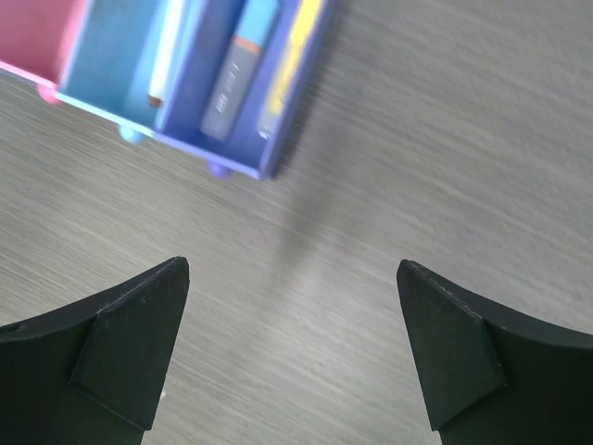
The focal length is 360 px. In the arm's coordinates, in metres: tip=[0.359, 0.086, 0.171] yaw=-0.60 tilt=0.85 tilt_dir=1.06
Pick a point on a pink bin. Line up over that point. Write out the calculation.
Pink bin: at (38, 28)
Where the gripper would land: (312, 238)
Gap right in the picture ≈ -0.218 m
Gap up in the picture ≈ 0.167 m
Picture right, in the arm's axes = (cos(yaw), sin(yaw)) = (cos(-0.60), sin(-0.60)) = (0.825, -0.565)
Picture up, in the arm's axes = (-sin(yaw), cos(yaw)) = (0.565, 0.825)
Move = gap right × picture right + gap up × picture up = -0.218 × (0.825, -0.565) + 0.167 × (0.565, 0.825) = (-0.085, 0.261) m
New position = tip + move = (0.359, 0.086) + (-0.085, 0.261) = (0.274, 0.347) m
Distance to move = √((-0.085)² + 0.261²) = 0.274 m
Lined up before moving (within 0.02 m)? 0.274 ≥ 0.02, so no
